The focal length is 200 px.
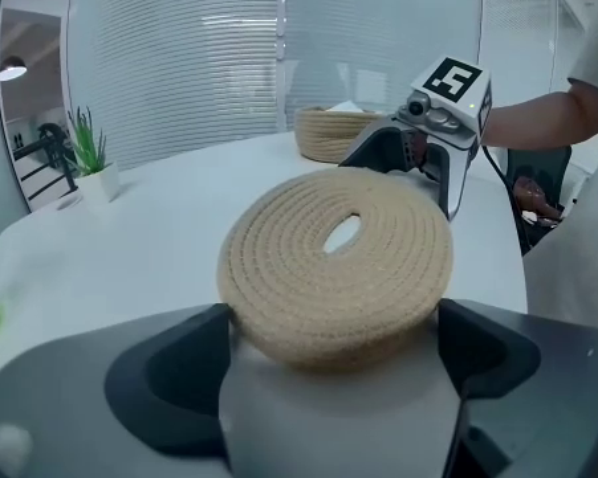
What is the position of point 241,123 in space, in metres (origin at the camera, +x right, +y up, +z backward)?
(-0.266, 0.489, -0.786)

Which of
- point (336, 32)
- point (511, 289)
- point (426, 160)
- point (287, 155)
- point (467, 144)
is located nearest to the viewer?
point (511, 289)

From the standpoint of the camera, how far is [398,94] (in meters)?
0.721

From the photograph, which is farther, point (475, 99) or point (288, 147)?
point (288, 147)

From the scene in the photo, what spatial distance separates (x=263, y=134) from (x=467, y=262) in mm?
897

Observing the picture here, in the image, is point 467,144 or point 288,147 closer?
point 467,144

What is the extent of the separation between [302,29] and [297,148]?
0.654m

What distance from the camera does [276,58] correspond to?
622mm

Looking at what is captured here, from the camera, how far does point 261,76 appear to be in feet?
2.183

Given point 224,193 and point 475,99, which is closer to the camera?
point 475,99

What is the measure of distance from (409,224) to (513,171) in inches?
60.58

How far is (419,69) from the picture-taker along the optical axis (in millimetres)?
633

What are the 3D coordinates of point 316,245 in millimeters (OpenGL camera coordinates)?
(12, -5, -137)

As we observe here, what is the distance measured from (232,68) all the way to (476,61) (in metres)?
1.292

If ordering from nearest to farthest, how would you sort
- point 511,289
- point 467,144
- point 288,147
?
point 511,289, point 467,144, point 288,147

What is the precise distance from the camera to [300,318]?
0.098 metres

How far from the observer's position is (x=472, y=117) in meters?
0.124

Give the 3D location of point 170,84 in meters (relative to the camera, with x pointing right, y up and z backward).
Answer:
(-0.580, 0.616, -0.647)

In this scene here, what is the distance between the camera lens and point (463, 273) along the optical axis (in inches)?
4.96

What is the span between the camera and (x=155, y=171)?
0.348m

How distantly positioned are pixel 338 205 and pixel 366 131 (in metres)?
0.134

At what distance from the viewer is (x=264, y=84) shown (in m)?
0.686

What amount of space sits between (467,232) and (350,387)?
18.3 centimetres
